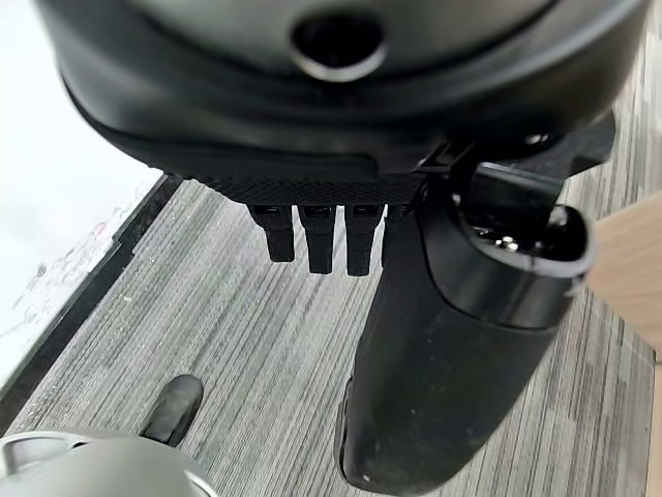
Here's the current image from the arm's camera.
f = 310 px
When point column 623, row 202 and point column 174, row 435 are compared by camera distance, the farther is point column 623, row 202.
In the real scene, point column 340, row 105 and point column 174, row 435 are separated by 617 mm, point to point.
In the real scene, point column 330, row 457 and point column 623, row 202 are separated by 1057 mm, point to point.
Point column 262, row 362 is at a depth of 587 mm.
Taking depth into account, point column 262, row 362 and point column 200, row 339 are 120 mm apart.
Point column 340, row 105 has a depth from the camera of 46 mm.
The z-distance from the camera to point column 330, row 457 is 573 mm.
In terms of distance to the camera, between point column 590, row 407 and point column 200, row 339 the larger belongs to point column 590, row 407.
